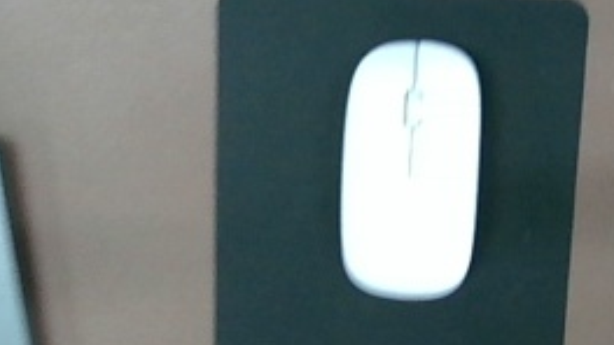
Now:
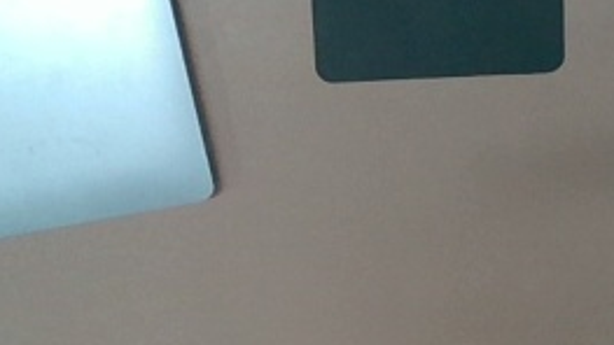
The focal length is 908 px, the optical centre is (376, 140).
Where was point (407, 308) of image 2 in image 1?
out of view
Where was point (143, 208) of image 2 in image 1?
out of view
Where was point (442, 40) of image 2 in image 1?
out of view
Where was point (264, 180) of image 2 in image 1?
out of view
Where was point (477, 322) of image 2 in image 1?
out of view
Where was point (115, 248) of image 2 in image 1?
out of view
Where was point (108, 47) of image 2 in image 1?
out of view
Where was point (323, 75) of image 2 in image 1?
out of view
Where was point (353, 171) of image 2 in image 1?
out of view
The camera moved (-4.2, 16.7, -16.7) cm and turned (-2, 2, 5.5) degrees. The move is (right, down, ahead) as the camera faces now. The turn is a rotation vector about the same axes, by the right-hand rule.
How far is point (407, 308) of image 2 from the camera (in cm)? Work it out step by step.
Same point in image 1: out of view, so can't triangulate
Estimated depth ≈ 64.0 cm
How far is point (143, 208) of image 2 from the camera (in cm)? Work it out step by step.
Same point in image 1: out of view, so can't triangulate
Estimated depth ≈ 62.4 cm
